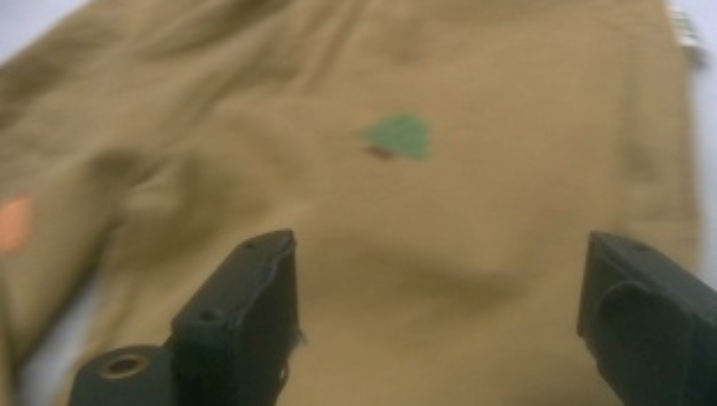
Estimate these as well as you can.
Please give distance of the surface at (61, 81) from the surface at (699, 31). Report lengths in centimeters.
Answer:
31.0 cm.
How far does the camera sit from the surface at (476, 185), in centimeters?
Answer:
19.2 cm.
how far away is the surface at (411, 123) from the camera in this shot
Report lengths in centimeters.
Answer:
21.5 cm.
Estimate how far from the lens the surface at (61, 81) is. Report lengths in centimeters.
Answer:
27.8 cm.
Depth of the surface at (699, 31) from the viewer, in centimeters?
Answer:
20.7 cm.
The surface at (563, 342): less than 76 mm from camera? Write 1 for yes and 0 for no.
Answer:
0
